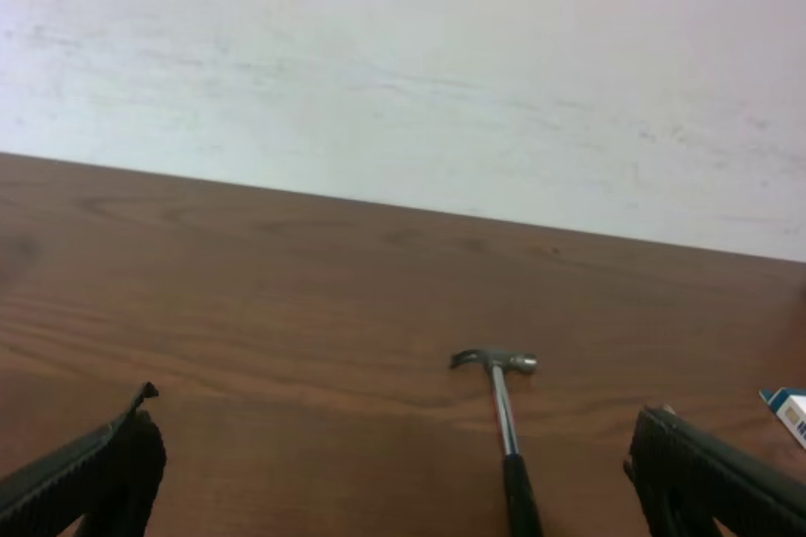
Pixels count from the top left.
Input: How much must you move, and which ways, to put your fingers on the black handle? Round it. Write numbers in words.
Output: Right seven centimetres; down sixteen centimetres; forward twelve centimetres
